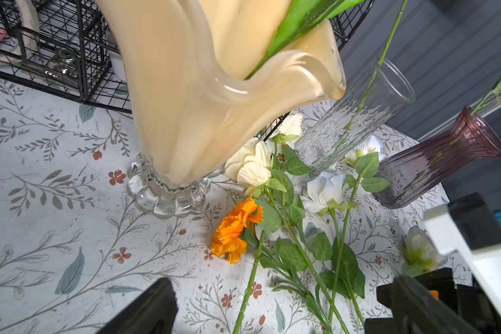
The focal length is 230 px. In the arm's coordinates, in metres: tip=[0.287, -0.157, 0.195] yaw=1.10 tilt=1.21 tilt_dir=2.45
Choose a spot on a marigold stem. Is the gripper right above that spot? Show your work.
Marigold stem: at (248, 289)
Going straight down, the gripper lands at: (185, 326)
Gap right in the image ≈ 0.051 m
Gap up in the image ≈ 0.029 m
Image right, in the arm's axes = (cos(yaw), sin(yaw)) = (cos(1.10), sin(1.10)) = (0.454, 0.891)
Image up, in the arm's axes = (-sin(yaw), cos(yaw)) = (-0.891, 0.454)
Move = gap right * image right + gap up * image up = 0.051 * (0.454, 0.891) + 0.029 * (-0.891, 0.454) = (-0.003, 0.059) m
Target = tip + move = (0.287, -0.157) + (-0.003, 0.059) = (0.284, -0.098) m
Distance to move = sqrt((-0.003)^2 + 0.059^2) = 0.059 m
Lined up (within 0.02 m)? 0.059 >= 0.02, so no
